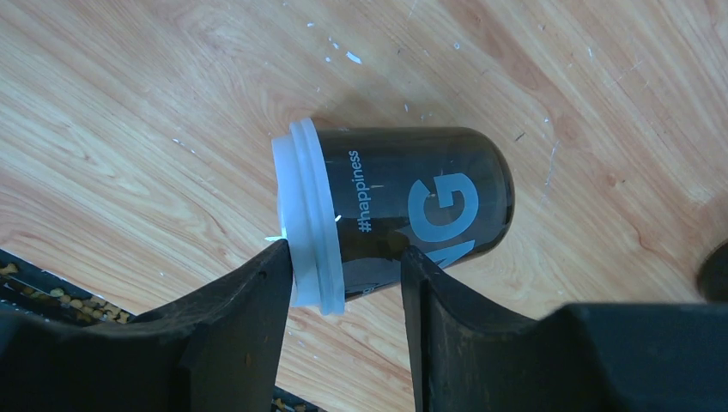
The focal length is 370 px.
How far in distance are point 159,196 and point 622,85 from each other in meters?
0.271

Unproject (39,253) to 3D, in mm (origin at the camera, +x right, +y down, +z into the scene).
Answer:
(-190, 29, 215)

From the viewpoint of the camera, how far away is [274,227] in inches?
8.76

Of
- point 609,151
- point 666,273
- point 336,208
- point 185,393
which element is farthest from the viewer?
point 666,273

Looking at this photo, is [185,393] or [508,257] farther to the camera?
[508,257]

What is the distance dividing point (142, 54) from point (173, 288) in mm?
139

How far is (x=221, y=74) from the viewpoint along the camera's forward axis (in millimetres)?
187

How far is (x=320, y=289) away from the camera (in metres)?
0.138

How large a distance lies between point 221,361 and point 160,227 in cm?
16.9

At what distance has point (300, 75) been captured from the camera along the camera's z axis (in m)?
0.190

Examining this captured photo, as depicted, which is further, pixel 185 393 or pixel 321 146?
pixel 321 146

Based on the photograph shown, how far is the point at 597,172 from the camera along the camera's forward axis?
227 millimetres

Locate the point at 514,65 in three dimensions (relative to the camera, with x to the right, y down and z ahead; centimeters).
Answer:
(8.3, -7.5, 19.8)

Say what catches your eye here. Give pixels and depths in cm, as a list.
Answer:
- takeout coffee (421, 202): 14.3 cm

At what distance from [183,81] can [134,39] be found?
0.028 meters

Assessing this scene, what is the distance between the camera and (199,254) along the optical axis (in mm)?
225

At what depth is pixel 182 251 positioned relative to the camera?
22.3 cm

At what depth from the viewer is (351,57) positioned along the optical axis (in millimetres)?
189
